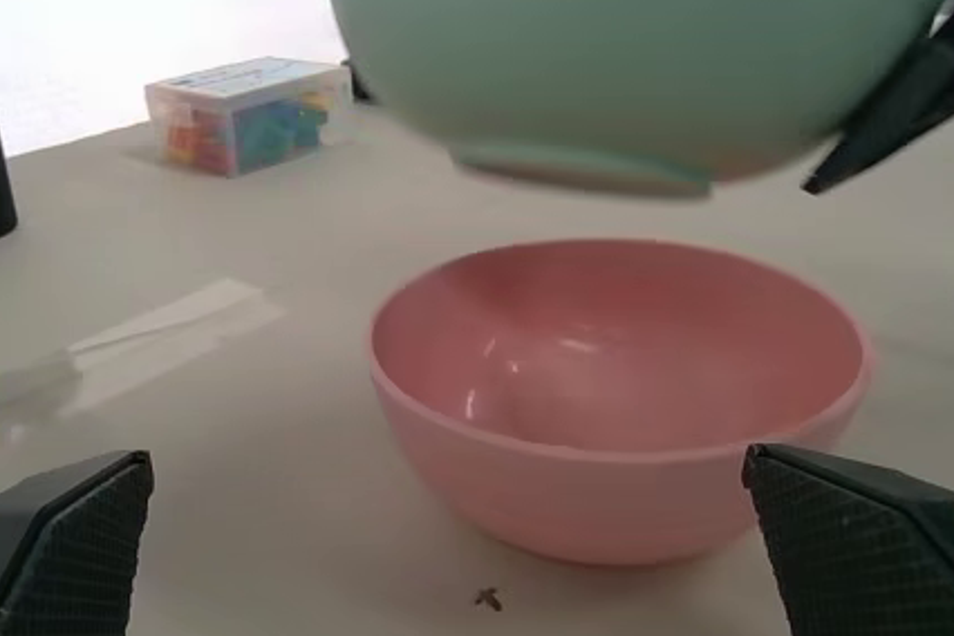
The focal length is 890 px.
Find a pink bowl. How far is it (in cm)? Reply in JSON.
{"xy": [619, 399], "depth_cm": 30.2}
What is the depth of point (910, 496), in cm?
7.6
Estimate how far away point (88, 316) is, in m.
0.433
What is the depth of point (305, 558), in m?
0.258
